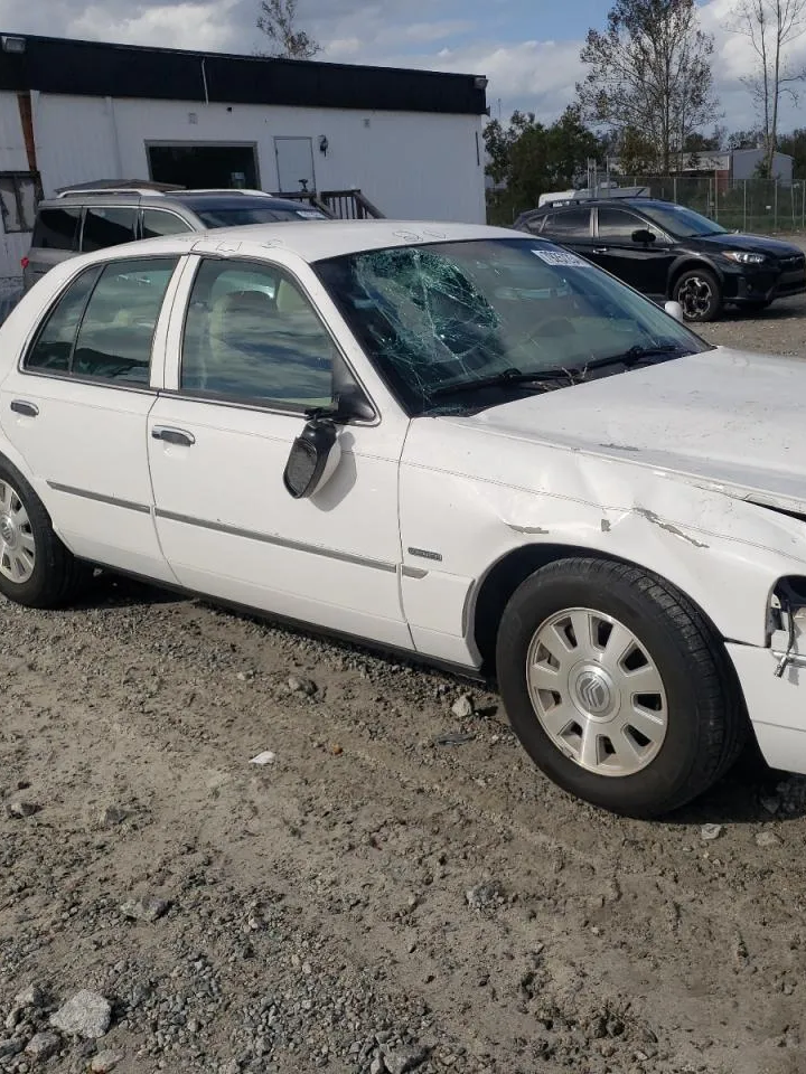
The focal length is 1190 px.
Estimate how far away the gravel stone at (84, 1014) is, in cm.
280.5
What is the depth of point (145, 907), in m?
3.21
